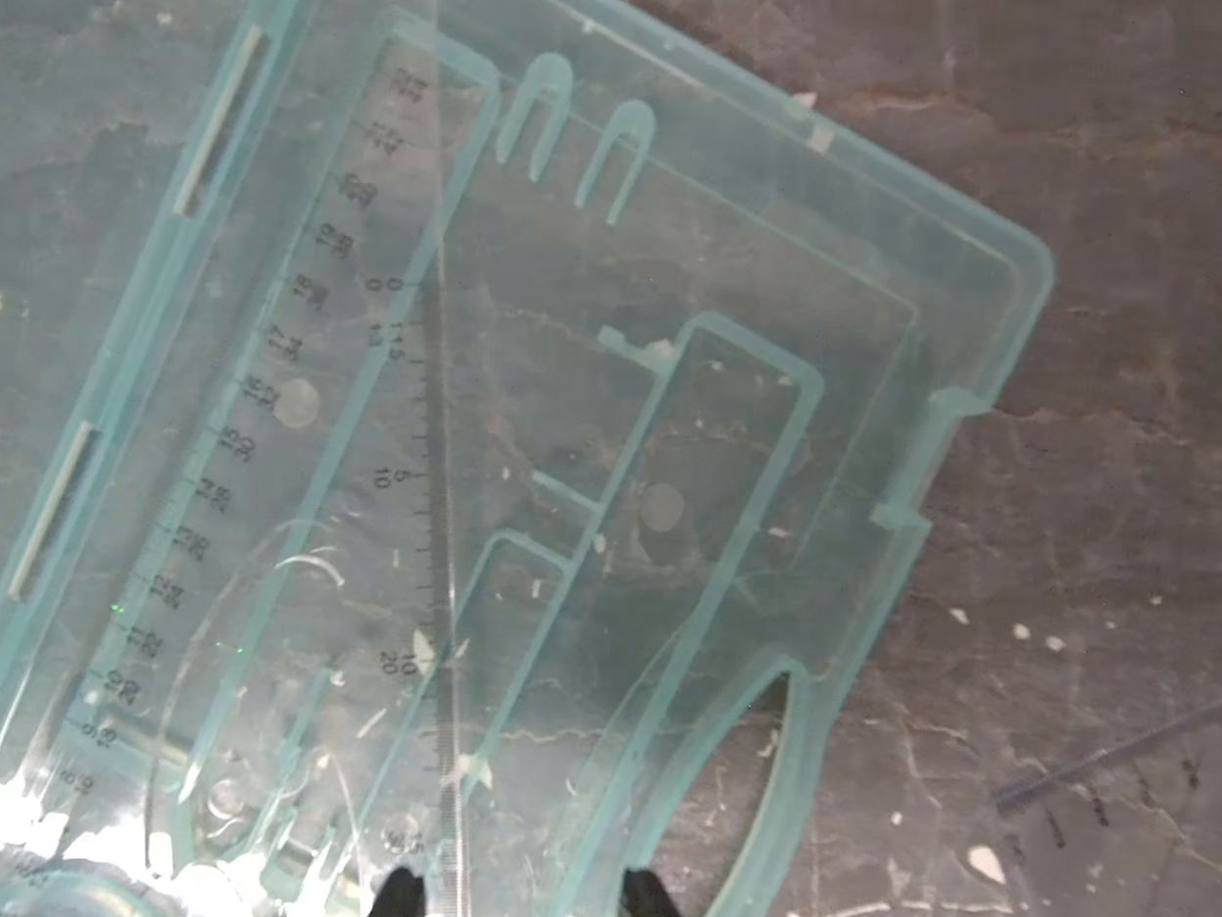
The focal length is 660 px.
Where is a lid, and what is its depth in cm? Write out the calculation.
Location: (555, 345)
Opposite edges: (48, 467), (805, 811)
Size in the image = sqrt((805 - 48)**2 + (811 - 467)**2) = 831 px
Physical size ~ 17.1 cm
Depth = focal length * physical size / size in the image = 660 * 17.1 / 831 = 13.6 cm
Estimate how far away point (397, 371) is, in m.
0.134
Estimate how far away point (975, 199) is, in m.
0.133
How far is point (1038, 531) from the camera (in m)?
0.136
